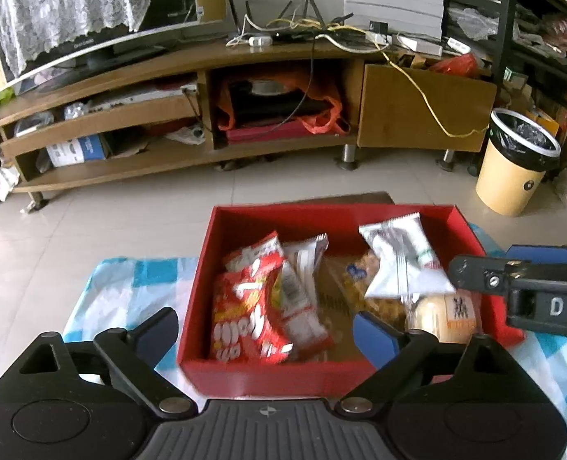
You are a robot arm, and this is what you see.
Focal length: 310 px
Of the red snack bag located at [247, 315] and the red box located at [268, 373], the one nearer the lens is the red box.
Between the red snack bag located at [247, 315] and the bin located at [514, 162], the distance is 0.851 meters.
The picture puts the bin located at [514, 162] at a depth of 0.671 meters.
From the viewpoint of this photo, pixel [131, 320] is 0.282 meters away.
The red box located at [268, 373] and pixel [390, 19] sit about 1.129 meters from each other.
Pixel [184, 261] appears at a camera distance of 0.359 meters.
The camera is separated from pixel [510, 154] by 0.675 meters.
